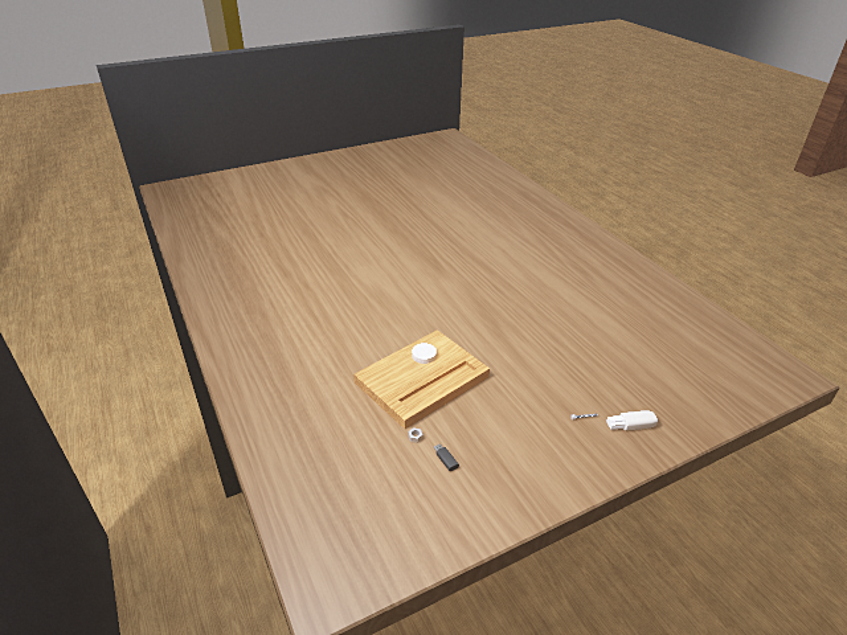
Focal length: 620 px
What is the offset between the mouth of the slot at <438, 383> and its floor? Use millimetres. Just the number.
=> 6
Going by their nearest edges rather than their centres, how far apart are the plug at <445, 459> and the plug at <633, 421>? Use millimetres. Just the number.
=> 164
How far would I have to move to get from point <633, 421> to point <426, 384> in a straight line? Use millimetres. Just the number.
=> 216
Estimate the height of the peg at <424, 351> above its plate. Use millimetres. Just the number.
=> 7
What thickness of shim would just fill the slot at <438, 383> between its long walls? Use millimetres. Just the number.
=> 18
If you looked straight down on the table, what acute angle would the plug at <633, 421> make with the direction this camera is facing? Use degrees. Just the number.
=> 81
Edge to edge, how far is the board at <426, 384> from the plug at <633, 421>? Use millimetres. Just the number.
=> 135
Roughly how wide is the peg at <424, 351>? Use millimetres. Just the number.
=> 27
